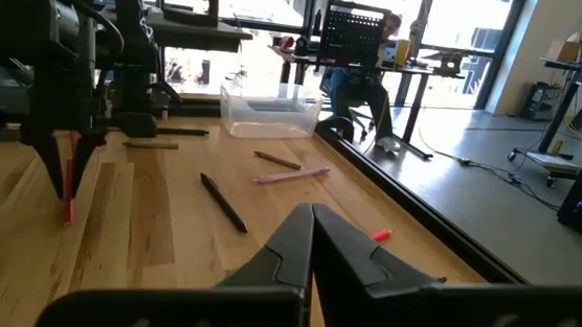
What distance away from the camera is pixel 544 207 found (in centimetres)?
258.3

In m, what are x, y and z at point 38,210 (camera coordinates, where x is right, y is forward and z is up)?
(-0.285, 0.370, -0.053)

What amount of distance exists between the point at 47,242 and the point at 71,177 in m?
0.069

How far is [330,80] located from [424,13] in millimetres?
1675

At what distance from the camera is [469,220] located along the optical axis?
88.80 inches

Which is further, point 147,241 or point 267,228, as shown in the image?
point 267,228

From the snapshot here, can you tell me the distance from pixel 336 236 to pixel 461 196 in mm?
2786

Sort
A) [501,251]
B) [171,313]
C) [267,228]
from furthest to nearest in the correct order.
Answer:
1. [501,251]
2. [267,228]
3. [171,313]

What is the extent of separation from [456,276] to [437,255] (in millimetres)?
36

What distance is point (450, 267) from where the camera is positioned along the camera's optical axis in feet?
1.298

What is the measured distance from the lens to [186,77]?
3125 millimetres

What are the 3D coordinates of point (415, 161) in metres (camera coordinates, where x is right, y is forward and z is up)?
(1.127, 3.106, 0.019)

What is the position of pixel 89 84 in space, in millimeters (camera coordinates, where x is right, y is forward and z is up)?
(-190, 311, 75)

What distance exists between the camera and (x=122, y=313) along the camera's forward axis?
3.5cm

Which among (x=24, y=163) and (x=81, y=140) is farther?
(x=24, y=163)

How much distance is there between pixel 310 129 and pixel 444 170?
103.23 inches

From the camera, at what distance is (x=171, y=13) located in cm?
119.1

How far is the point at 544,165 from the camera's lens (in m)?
3.075

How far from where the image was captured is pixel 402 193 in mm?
519

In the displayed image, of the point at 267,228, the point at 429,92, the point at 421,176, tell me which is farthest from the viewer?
the point at 429,92

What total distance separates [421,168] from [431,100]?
215.8 cm

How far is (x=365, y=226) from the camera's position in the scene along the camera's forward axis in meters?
0.448
